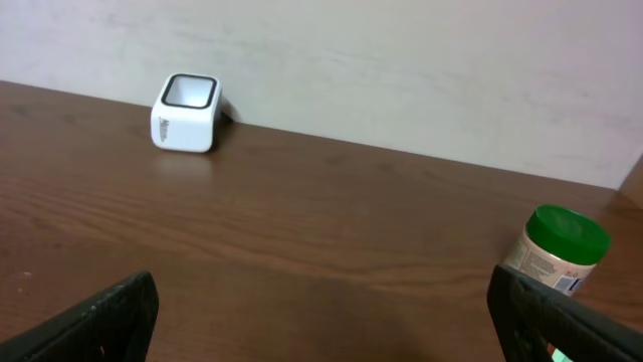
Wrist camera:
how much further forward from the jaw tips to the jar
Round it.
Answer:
18 cm
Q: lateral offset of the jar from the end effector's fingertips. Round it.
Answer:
23 cm to the right
